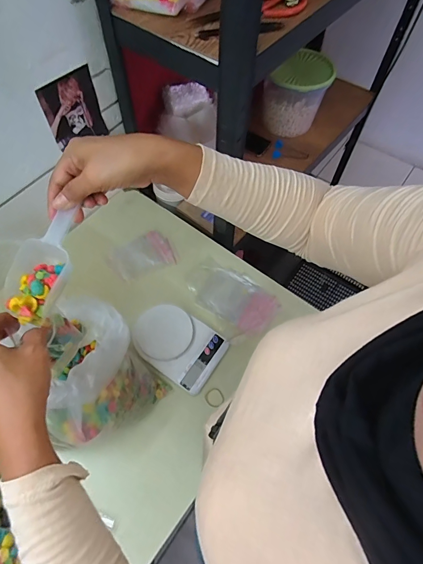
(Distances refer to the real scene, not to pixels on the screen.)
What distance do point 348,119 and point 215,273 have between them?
3.150 feet

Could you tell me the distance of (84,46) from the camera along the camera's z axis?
1.980ft

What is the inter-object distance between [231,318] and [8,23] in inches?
24.68

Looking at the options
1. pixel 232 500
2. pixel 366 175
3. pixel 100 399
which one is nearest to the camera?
pixel 232 500

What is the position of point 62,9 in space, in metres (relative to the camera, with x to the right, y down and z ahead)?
(-0.241, -0.440, 0.537)

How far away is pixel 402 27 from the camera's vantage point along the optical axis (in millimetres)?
1106

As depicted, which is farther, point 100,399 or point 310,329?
point 100,399

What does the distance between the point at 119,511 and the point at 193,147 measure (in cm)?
59.3

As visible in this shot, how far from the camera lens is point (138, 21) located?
0.539m

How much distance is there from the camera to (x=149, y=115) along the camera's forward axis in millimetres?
956

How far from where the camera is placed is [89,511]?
0.301 meters

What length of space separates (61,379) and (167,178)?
322 mm

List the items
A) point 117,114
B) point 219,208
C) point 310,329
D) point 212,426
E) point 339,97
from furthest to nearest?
point 339,97
point 117,114
point 212,426
point 219,208
point 310,329

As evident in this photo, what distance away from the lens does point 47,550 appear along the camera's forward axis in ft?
0.883

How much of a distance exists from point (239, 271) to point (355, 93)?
96.9cm

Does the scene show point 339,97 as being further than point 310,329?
Yes

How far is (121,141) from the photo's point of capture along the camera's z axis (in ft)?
1.040

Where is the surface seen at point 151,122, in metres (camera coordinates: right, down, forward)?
(-0.171, -0.452, 0.968)

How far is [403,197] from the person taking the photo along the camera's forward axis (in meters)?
0.310

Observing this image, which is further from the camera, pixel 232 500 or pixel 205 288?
pixel 205 288

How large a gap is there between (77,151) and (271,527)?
33.3cm

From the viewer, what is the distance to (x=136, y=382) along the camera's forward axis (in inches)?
24.37

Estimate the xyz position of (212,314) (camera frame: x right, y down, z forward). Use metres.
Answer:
(0.002, 0.069, 0.764)
